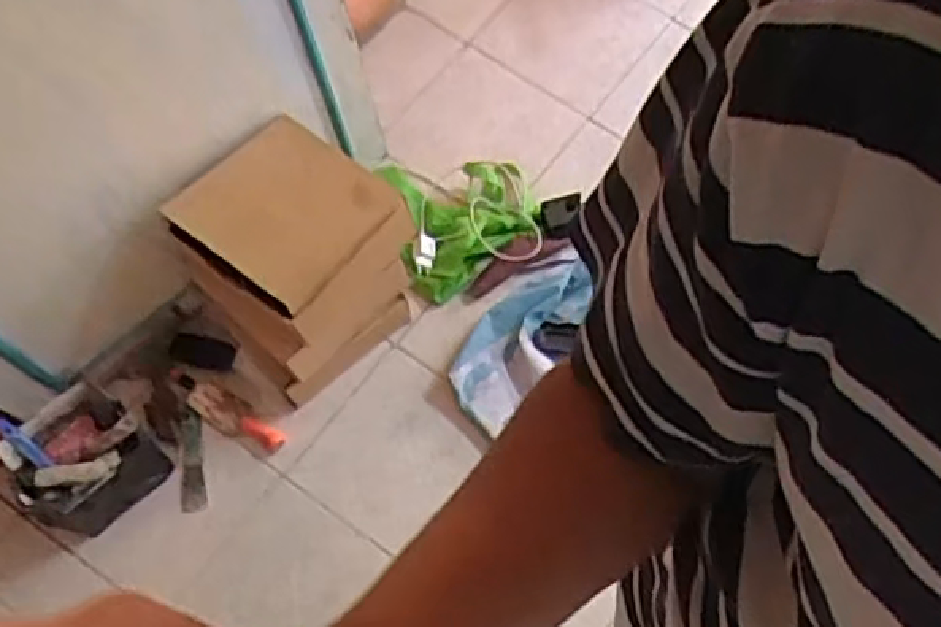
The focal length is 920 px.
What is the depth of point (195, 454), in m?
1.565
